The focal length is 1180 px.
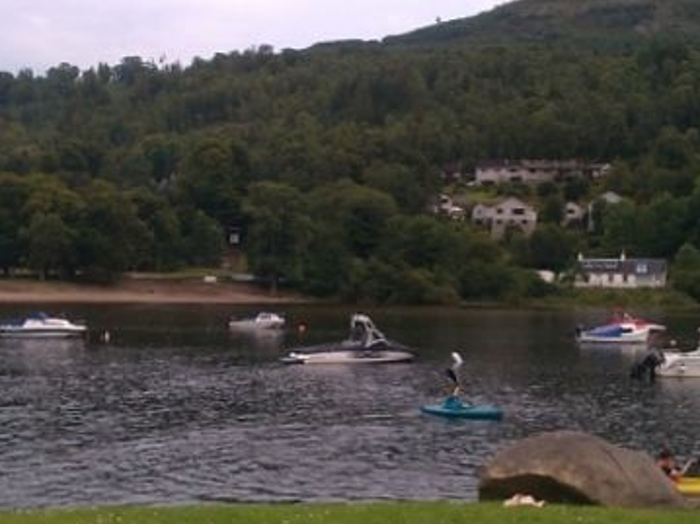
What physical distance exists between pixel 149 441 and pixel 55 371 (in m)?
29.1

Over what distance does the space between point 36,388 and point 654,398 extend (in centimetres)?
3702

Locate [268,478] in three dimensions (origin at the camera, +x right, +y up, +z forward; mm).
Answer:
(-3017, -7987, 43200)

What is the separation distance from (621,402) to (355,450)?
957 inches

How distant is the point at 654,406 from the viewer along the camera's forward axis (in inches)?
2678

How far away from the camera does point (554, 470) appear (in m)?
25.9

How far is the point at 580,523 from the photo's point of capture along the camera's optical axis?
2028cm

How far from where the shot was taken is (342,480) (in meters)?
43.0

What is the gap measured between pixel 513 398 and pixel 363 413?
11.1 metres

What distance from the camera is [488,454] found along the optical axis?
49203 millimetres

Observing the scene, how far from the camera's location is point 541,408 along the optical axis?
6518 centimetres

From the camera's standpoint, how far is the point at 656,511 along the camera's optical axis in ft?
76.0

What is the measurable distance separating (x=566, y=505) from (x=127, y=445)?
29.0 m

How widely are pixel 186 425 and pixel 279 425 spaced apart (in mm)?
4578

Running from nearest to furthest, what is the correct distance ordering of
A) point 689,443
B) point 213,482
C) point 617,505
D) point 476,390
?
point 617,505 < point 213,482 < point 689,443 < point 476,390

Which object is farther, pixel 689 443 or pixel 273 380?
pixel 273 380

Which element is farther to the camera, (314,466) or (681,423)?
(681,423)

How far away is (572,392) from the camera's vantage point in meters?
72.3

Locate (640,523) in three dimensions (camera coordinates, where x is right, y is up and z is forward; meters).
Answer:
(5.01, -4.52, 20.46)

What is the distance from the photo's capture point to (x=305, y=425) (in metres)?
57.1

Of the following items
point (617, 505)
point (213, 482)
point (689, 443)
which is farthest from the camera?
point (689, 443)

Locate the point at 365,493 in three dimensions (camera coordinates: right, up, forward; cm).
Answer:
(54, -797, 4031)

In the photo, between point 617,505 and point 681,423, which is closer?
point 617,505
